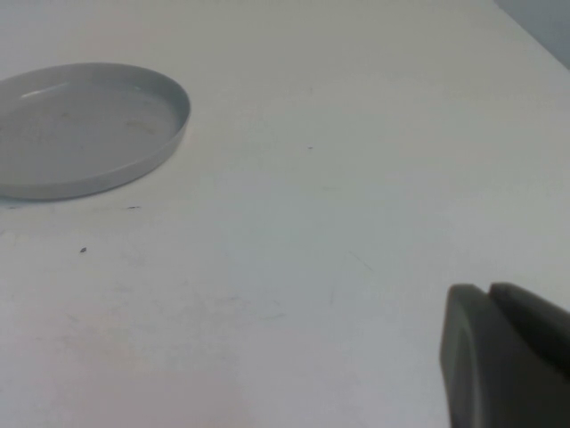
Along the camera's viewing axis, pixel [200, 230] is fourteen inches out.
Straight-line distance, pixel [37, 93] to pixel [200, 230]: nine inches.
Measured from the camera, pixel [423, 27] is twenty-five inches away.
The depth at pixel [102, 26] is twenty-four inches.
The extra depth of pixel [37, 93] over pixel [476, 218] is four inches.
The vector from pixel [476, 218] to pixel [102, 26] has a length of eighteen inches.
